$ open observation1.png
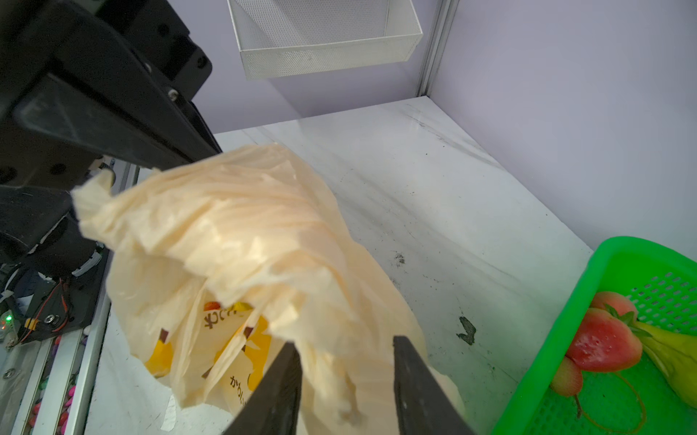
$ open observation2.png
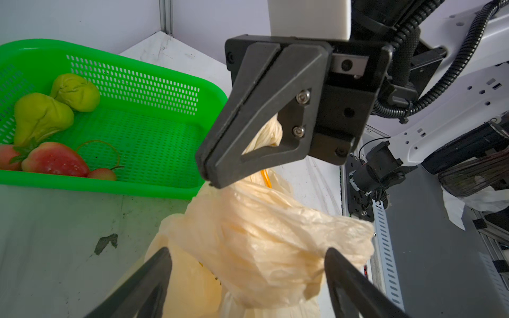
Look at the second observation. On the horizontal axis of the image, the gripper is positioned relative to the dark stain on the right.
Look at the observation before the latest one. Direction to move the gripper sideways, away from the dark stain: left.
